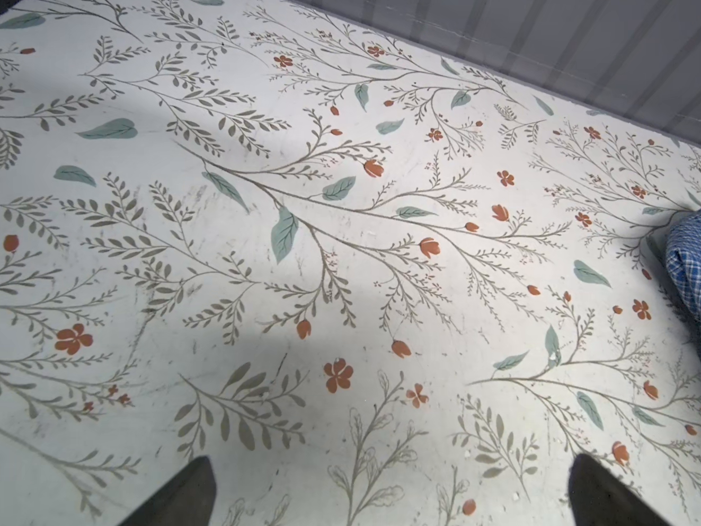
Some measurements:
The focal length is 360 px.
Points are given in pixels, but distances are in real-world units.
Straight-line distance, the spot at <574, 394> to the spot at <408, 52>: 12.8 inches.
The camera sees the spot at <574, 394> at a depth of 8.2 inches.
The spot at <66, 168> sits 9.2 inches from the camera.
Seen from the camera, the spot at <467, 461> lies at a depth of 7.2 inches.
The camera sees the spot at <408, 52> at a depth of 14.2 inches.
